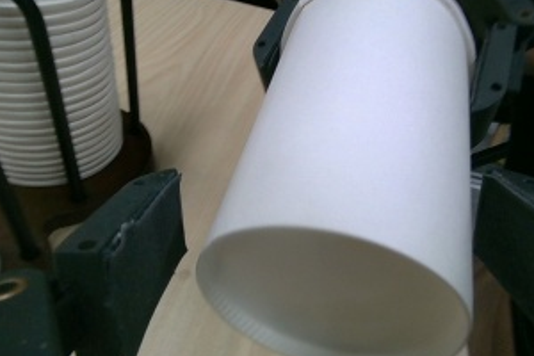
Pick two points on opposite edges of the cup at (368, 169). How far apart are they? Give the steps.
Real size ≈ 5.2 cm
Edges: (238, 169), (469, 170)
Apparent size = √((469 - 238)² + (170 - 169)²) = 231 px
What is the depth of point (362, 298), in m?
0.07
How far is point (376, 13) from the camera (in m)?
0.10
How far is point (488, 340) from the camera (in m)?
0.26
